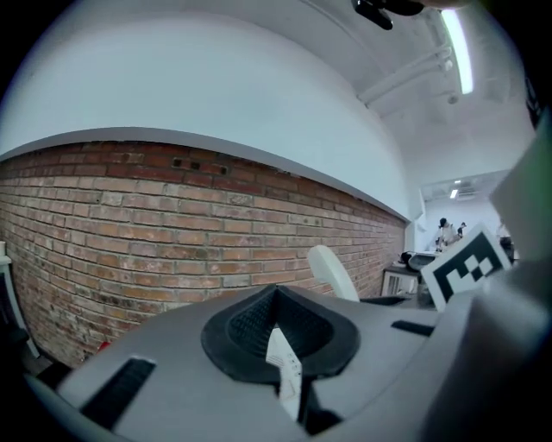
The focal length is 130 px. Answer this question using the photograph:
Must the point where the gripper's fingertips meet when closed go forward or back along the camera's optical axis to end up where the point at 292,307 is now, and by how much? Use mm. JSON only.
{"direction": "back", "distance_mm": 26}

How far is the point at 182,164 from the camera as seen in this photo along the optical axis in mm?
433

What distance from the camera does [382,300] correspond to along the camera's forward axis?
5.38 inches

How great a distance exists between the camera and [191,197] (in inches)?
17.70

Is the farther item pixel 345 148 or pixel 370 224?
pixel 370 224

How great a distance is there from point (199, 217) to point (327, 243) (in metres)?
0.700

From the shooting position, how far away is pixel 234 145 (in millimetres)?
419

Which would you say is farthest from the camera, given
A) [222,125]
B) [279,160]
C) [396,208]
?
[396,208]

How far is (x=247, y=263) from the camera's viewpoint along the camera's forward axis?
536mm

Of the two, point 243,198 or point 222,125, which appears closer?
point 222,125

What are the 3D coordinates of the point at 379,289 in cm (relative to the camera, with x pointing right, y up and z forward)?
(121.4, -79.9, 118.3)

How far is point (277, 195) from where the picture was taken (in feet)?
2.053

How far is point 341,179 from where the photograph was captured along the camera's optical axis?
0.652m

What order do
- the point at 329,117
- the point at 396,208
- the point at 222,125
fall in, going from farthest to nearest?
the point at 396,208, the point at 329,117, the point at 222,125

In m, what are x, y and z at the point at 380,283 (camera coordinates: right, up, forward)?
(1.215, -0.723, 1.189)

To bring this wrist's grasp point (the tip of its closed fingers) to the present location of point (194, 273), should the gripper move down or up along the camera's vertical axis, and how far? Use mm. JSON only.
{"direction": "down", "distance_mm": 147}

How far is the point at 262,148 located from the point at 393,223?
199.6cm

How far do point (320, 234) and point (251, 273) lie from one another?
0.446 metres

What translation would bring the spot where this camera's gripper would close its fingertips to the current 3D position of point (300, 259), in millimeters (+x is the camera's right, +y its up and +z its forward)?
(121, -147, 556)

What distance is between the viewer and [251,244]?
551 mm

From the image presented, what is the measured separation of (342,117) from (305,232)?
0.897 meters

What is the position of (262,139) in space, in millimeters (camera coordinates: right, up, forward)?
(-51, 311, 444)

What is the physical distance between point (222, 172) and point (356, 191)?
0.798 metres

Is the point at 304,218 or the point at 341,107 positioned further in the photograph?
the point at 341,107

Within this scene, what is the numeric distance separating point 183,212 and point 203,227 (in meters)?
0.095

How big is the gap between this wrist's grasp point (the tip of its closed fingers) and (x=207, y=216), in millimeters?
465

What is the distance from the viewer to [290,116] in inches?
20.14
